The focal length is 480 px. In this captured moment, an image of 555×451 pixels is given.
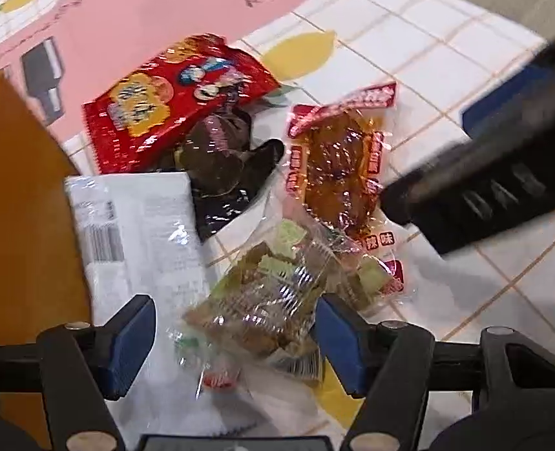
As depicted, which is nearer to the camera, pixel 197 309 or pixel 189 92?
pixel 197 309

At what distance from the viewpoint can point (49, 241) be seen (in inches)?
7.15

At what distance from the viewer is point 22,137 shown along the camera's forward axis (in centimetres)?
18.7

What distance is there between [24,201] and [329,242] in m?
0.12

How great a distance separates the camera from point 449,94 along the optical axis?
26.3 centimetres

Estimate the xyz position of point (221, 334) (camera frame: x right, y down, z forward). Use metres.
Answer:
(-0.020, 0.040, 0.174)

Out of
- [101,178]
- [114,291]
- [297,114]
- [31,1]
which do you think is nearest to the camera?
[114,291]

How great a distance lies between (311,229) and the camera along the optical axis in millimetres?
188

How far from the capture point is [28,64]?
42.6cm

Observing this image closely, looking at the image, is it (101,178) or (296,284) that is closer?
(296,284)

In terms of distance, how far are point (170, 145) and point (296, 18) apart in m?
0.15

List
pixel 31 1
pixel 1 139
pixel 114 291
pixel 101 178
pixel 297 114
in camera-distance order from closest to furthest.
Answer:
pixel 1 139 < pixel 114 291 < pixel 101 178 < pixel 297 114 < pixel 31 1

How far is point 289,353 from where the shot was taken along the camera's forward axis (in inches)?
6.65

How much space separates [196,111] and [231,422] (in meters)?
0.17

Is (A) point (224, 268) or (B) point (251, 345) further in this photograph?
(A) point (224, 268)

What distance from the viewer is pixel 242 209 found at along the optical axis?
0.25 m

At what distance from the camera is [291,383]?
0.19 metres

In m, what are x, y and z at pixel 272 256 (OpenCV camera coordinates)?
(-0.002, 0.012, 0.180)

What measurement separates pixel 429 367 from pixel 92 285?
152mm

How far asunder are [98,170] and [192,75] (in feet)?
0.29

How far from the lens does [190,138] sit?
252mm

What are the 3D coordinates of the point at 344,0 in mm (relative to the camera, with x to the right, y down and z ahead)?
(54, -172, 342)

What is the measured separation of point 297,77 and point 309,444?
0.27 metres
